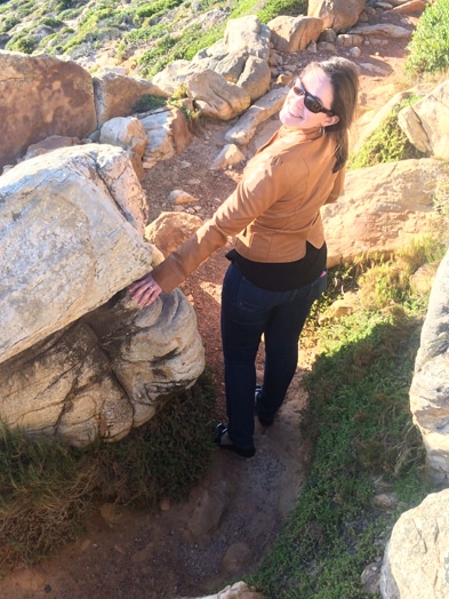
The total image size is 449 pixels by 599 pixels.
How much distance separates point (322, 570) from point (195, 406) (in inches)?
69.5

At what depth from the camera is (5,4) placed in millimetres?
36316

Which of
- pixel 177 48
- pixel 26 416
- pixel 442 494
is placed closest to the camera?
pixel 442 494

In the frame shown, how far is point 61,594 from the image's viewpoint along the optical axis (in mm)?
4725

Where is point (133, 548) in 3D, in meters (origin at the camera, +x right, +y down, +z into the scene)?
(-0.75, 2.05, 5.01)

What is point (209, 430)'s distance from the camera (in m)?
5.30

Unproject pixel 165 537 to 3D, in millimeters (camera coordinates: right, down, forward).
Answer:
(-497, 1989, 5087)

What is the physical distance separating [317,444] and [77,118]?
5.84m

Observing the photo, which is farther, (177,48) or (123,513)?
(177,48)

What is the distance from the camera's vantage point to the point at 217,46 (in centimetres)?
1162

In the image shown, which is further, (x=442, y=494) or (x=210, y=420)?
(x=210, y=420)

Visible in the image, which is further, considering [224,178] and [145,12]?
[145,12]

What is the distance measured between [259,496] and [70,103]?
5877 millimetres

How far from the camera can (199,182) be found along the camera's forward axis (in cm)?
855

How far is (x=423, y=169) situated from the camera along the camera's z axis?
628 cm

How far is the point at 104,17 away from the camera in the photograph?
82.5 feet

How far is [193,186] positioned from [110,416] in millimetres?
4551

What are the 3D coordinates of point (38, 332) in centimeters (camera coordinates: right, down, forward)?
(-113, 20, 366)

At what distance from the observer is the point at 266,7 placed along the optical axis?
516 inches

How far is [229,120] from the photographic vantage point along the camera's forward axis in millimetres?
9609

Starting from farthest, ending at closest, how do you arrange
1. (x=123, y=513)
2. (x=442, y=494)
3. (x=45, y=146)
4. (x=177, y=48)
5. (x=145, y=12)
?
(x=145, y=12) > (x=177, y=48) > (x=45, y=146) > (x=123, y=513) > (x=442, y=494)

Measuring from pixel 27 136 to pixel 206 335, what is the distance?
393cm

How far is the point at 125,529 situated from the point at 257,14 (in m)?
11.6
